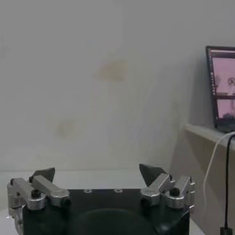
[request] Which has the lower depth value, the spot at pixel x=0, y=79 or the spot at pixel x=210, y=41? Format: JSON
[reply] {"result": "spot at pixel x=0, y=79"}
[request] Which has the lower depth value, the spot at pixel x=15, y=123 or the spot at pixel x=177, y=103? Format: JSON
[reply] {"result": "spot at pixel x=15, y=123"}
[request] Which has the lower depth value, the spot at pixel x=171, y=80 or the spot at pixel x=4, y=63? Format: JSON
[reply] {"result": "spot at pixel x=4, y=63"}
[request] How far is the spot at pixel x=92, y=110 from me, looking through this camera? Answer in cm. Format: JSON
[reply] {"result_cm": 65.4}
